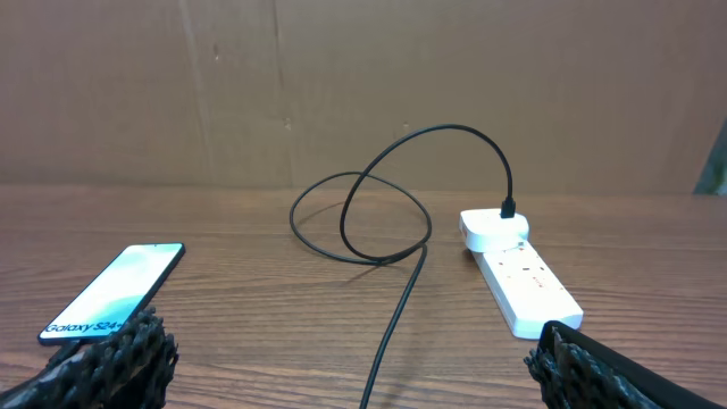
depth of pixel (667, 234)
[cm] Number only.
48.1
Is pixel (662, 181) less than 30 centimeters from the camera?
No.
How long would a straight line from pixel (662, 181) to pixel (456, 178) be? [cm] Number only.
32.8
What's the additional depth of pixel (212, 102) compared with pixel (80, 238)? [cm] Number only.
9.4
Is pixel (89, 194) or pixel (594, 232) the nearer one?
pixel (594, 232)
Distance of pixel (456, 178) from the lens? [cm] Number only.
62.0
